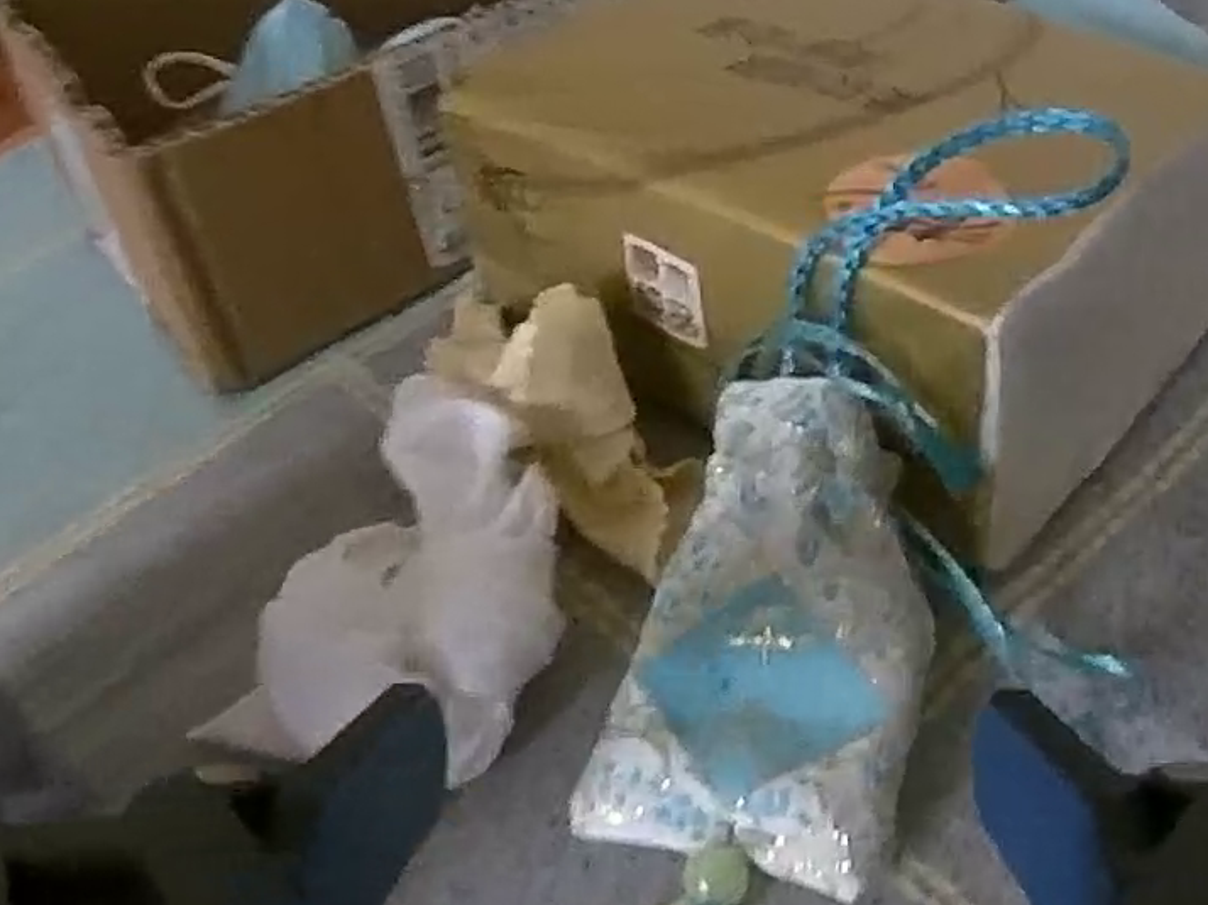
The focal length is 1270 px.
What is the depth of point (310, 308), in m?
0.276
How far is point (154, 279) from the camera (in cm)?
26.3
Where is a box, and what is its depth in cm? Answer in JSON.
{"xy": [657, 149], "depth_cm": 21.6}
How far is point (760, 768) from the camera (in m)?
0.179
